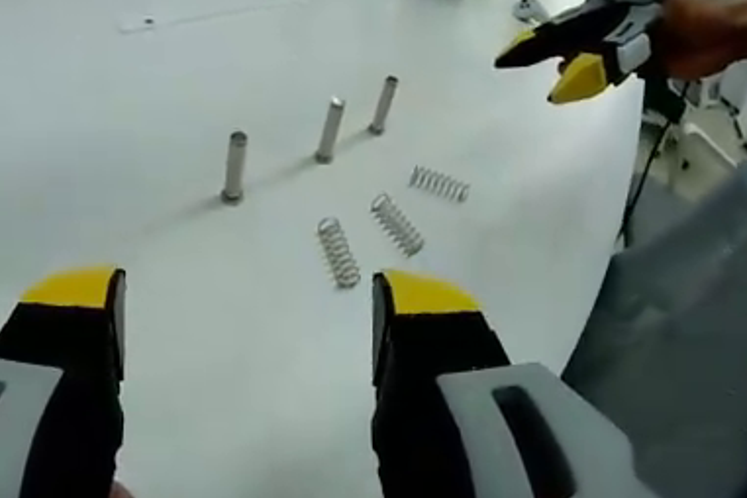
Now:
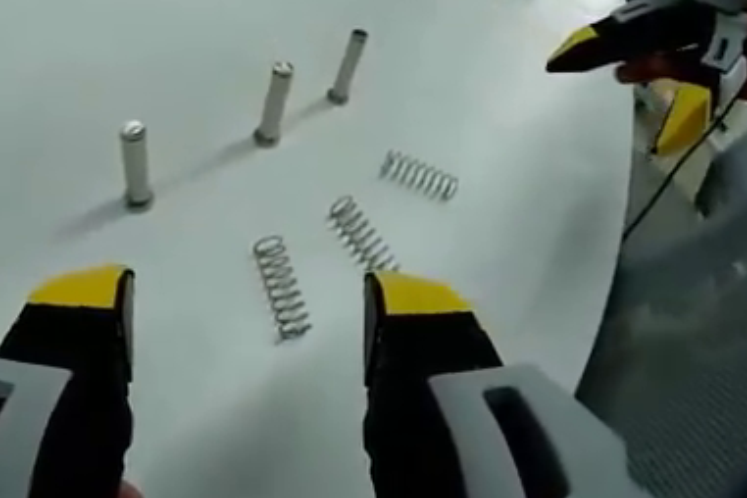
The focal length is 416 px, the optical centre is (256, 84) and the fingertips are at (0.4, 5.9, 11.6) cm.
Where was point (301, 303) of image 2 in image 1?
[353, 267]
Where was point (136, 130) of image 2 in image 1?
[240, 135]
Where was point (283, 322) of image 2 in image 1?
[340, 279]
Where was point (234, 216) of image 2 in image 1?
[300, 210]
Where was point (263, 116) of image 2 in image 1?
[321, 140]
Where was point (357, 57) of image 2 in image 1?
[390, 98]
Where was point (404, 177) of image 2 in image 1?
[427, 186]
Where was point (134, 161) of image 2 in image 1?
[233, 164]
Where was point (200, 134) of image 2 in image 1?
[273, 152]
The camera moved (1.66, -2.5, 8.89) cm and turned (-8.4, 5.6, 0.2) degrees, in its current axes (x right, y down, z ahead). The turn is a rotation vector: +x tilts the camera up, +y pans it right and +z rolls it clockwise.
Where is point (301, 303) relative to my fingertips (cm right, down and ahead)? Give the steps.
In image 1: (353, 267)
Lens distortion: large, but it mostly cancels out here
With the camera's turn undone = (353, 267) rotated by (8.4, -5.6, -0.2) degrees = (308, 195)
Disparity in y = 195 - 303 = -108 px
Pixels from centre = 195 - 84 = 111 px
Depth = (focal length * move down - pixels from centre * move ahead) / disparity = (416 * (-2.5) - 111 * 8.89) / (-108) = (-1040 - 986.79) / (-108) = -2026.79 / (-108) = 18.8 cm
Right of the camera: about 2.3 cm
Down from the camera: about 11.1 cm
From the fingertips = (right, down, depth) - fingertips = (2.3, 11.1, 18.8) - (0.4, 5.9, 11.6) = (1.9, 5.2, 7.2) cm
Between the fingers? no
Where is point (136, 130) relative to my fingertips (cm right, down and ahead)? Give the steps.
In image 1: (240, 135)
Lens distortion: too large to triangulate
Depth: about 17.8 cm
Right of the camera: about -5.3 cm
Down from the camera: about 2.0 cm
From the fingertips = (right, down, depth) - fingertips = (-5.3, 2.0, 17.8) - (0.4, 5.9, 11.6) = (-5.7, -3.9, 6.2) cm
Between the fingers? no
